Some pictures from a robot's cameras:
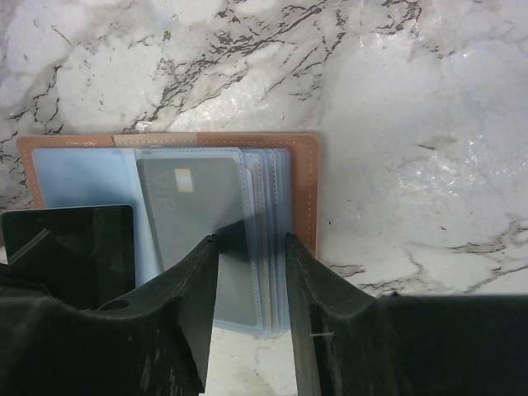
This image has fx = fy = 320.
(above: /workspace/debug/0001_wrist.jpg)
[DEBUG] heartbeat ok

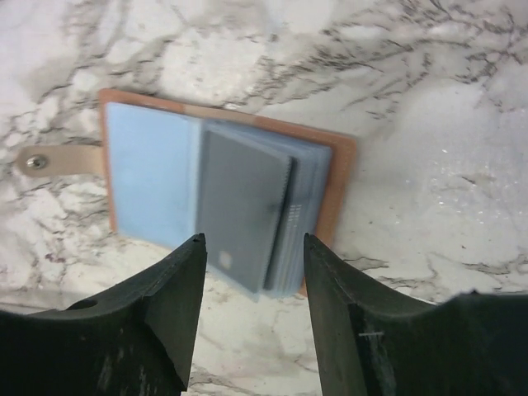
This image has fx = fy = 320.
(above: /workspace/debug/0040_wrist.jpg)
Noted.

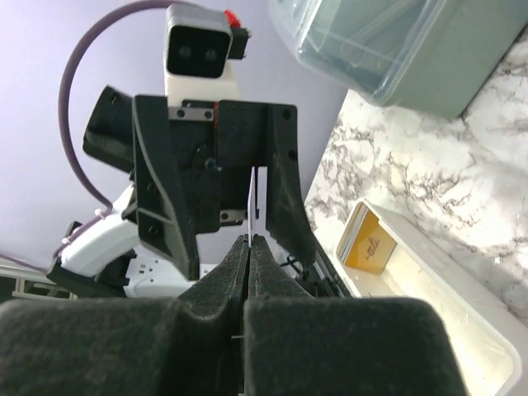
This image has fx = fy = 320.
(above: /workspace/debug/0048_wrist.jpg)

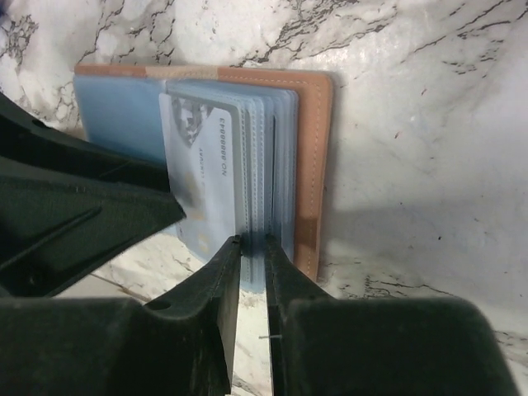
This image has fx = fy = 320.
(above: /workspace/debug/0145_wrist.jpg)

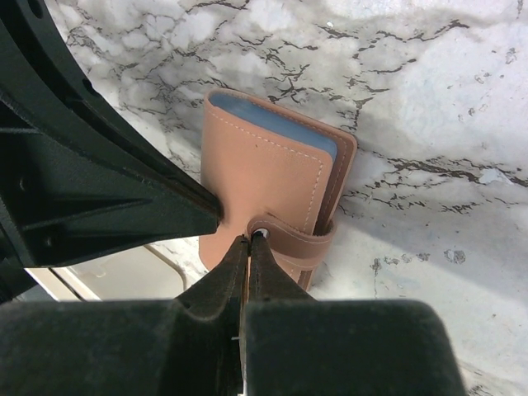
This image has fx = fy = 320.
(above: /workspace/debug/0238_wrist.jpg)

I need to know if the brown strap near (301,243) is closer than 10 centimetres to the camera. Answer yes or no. no
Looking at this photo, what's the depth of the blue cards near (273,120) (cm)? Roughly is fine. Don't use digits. fourteen centimetres
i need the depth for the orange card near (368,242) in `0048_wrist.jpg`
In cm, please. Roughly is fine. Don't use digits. forty-three centimetres
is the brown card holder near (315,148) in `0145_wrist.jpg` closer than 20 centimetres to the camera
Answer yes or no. yes
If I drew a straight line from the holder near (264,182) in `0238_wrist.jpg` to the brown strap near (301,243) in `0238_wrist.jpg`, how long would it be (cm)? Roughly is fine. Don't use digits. three centimetres
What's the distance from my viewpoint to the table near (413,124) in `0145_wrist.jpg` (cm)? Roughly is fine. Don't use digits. eleven centimetres
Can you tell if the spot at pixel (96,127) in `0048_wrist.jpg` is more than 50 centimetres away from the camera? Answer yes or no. no
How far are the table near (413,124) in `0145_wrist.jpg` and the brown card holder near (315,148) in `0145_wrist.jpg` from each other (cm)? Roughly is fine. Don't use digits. four centimetres
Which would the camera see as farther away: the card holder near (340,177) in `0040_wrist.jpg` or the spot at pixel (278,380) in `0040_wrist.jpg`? the spot at pixel (278,380) in `0040_wrist.jpg`
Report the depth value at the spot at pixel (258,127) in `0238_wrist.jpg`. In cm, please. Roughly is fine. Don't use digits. thirteen centimetres
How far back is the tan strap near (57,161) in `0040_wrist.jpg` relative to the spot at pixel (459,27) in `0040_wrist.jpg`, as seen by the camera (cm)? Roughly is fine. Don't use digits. nine centimetres
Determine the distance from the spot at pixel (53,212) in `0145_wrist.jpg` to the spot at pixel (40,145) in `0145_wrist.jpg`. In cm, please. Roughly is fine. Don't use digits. five centimetres
